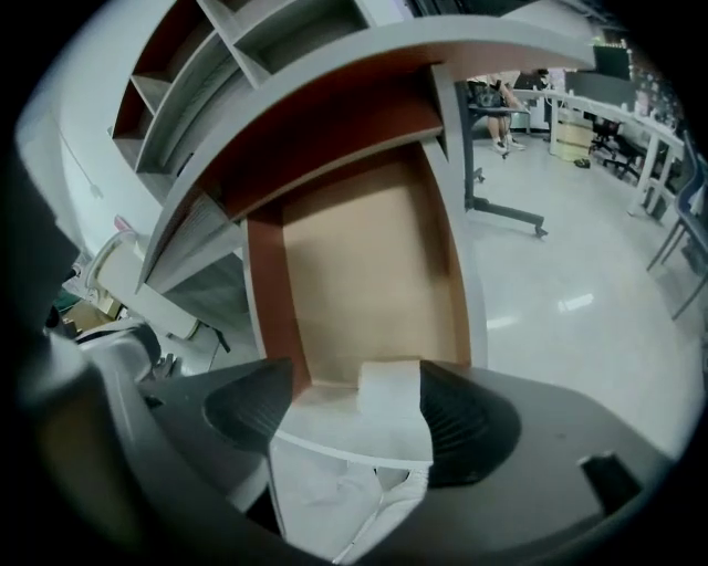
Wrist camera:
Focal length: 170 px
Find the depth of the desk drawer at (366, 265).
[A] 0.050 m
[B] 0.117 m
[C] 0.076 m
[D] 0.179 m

[D] 0.179 m

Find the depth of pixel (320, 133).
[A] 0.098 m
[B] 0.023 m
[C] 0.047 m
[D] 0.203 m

[A] 0.098 m

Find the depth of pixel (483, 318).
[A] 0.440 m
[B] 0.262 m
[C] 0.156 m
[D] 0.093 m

[D] 0.093 m

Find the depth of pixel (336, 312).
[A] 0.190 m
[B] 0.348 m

[A] 0.190 m

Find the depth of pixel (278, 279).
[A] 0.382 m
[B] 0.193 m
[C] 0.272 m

[B] 0.193 m

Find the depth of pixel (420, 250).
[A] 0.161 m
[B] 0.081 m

[A] 0.161 m

